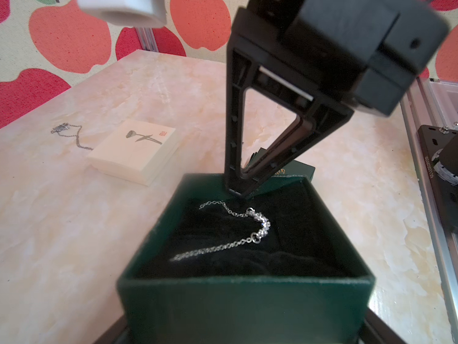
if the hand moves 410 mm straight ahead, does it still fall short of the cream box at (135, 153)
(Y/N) N
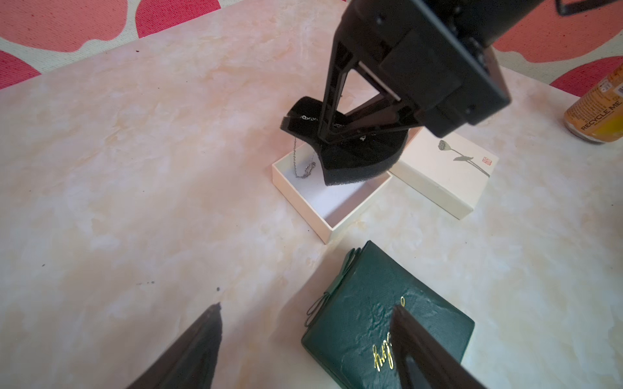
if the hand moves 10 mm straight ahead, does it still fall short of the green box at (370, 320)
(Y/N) Y
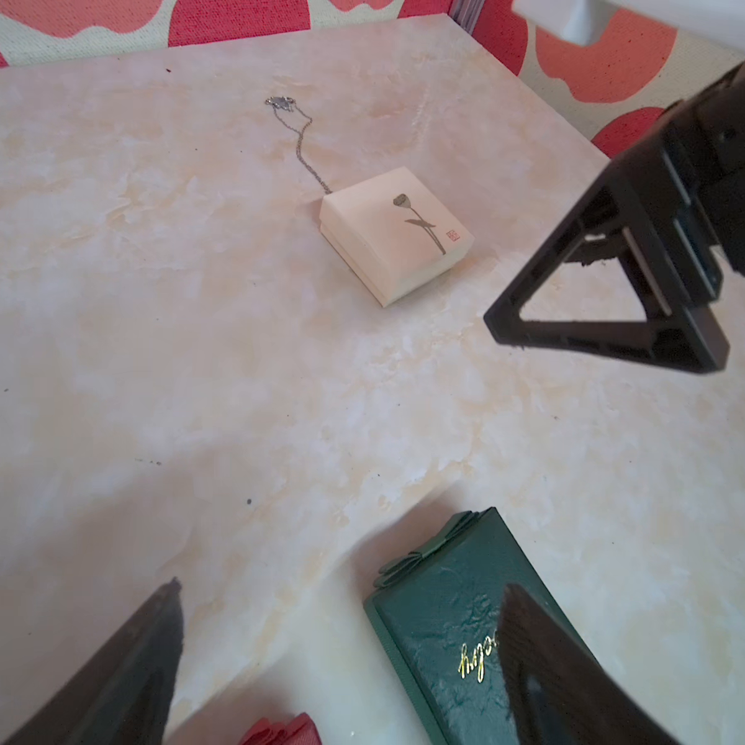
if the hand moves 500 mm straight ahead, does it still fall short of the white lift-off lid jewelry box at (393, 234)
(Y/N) N
